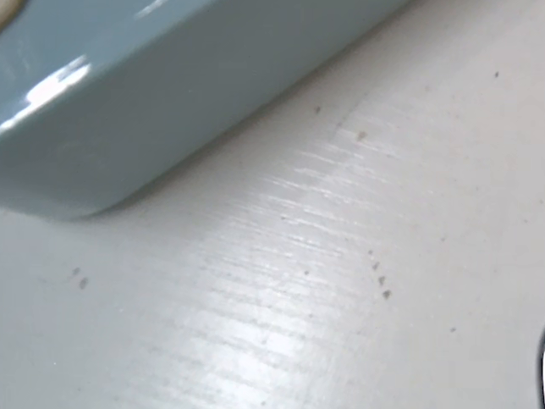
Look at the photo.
The surface at 301,289 and the surface at 374,372 sit about 0.022 meters from each other.
Looking through the camera, the surface at 99,232 is about 0.140 meters away.
Along the camera's viewing axis, the surface at 526,36 is 0.114 meters out.
The straight-line distance between the surface at 130,120 and the surface at 475,373 is 0.075 meters.
From the viewpoint of this photo, the surface at 11,108 is 0.108 meters away.
The scene depth at the surface at 374,372 is 0.108 meters.
The picture puts the surface at 475,373 at a depth of 0.100 meters.
The surface at 301,289 lies at roughly 0.119 meters from the camera.
